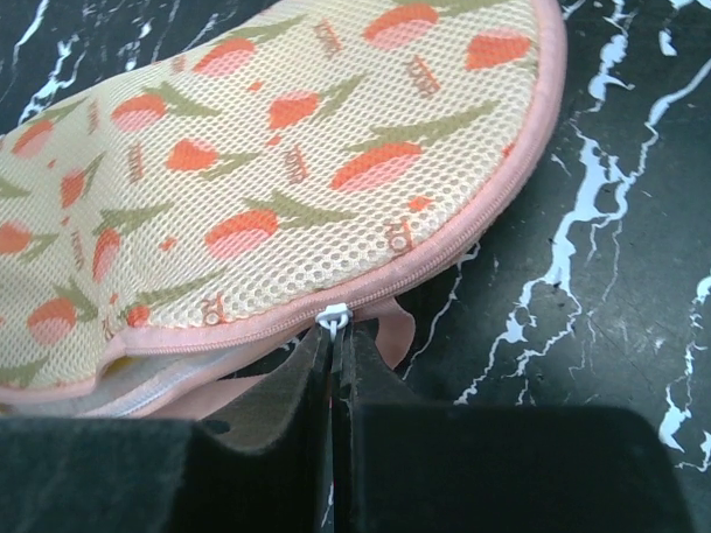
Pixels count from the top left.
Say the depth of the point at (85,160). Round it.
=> Looks like 23 cm.
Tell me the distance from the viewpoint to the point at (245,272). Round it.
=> I'd estimate 16 cm.
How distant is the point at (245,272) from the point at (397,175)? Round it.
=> My estimate is 6 cm.
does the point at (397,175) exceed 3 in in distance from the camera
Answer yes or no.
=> yes
